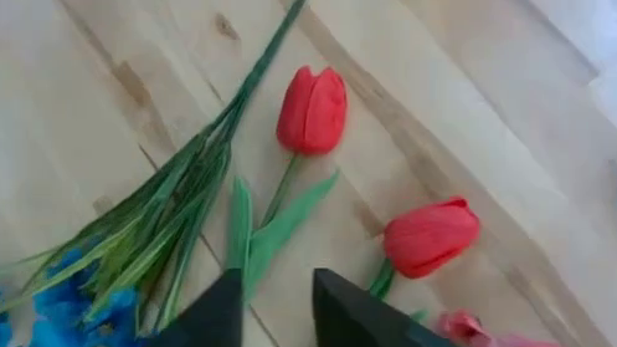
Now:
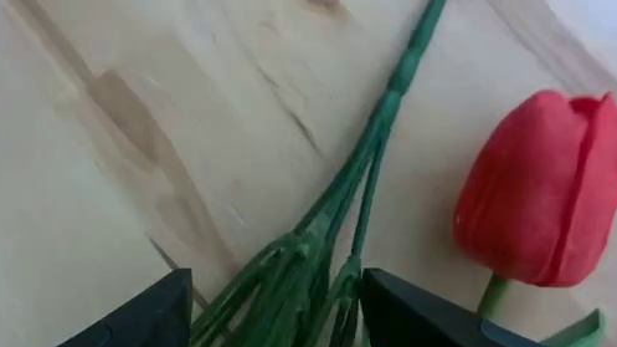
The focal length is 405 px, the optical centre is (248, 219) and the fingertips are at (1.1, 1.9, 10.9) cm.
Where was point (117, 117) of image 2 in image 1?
[126, 85]
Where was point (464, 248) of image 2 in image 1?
[278, 138]
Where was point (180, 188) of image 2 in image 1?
[154, 119]
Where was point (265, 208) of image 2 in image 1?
[193, 127]
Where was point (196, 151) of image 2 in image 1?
[163, 102]
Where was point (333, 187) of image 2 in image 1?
[225, 111]
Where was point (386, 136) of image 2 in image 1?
[251, 89]
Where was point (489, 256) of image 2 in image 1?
[285, 140]
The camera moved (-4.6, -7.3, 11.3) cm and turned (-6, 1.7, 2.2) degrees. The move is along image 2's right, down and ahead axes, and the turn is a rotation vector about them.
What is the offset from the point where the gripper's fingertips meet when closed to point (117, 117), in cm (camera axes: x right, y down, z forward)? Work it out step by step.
In image 1: (126, 85)
Lens distortion: small
Without the rotation = (126, 85) rotated by (6, -1.7, -2.2) degrees = (101, 40)
Disparity in y = 40 - 117 = -77 px
Pixels from centre = 40 - 219 = -179 px
Depth = (focal length * move down - pixels from centre * move ahead) / disparity = (405 * (-7.3) - (-179) * 11.3) / (-77) = (-2956.5 - (-2022.7)) / (-77) = -933.8 / (-77) = 12.1 cm
Right of the camera = (x - centre x) * depth / focal length = (117 - 248) * 12.1 / 405 = -3.9 cm
Down from the camera = (y - centre y) * depth / focal length = (117 - 219) * 12.1 / 405 = -3.0 cm
Offset = (right, down, depth) - fingertips = (-3.9, -3.0, 12.1) - (1.1, 1.9, 10.9) = (-5.0, -4.9, 1.2) cm
If I closed now, would that point be between the fingertips? no
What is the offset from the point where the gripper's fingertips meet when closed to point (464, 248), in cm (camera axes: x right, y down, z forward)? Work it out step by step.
In image 1: (278, 138)
Lens distortion: small
Without the rotation = (278, 138) rotated by (6, -1.7, -2.2) degrees = (263, 92)
Disparity in x = 263 - 464 = -201 px
Pixels from centre = 263 - 248 = 15 px
Depth = (focal length * move right - pixels from centre * move ahead) / disparity = (405 * (-4.6) - 15 * 11.3) / (-201) = (-1863 - 169.5) / (-201) = -2032.5 / (-201) = 10.1 cm
Right of the camera = (x - centre x) * depth / focal length = (464 - 248) * 10.1 / 405 = 5.4 cm
Down from the camera = (y - centre y) * depth / focal length = (248 - 219) * 10.1 / 405 = 0.7 cm
Offset = (right, down, depth) - fingertips = (5.4, 0.7, 10.1) - (1.1, 1.9, 10.9) = (4.3, -1.2, -0.8) cm
If I closed now, would that point be between the fingertips? maybe
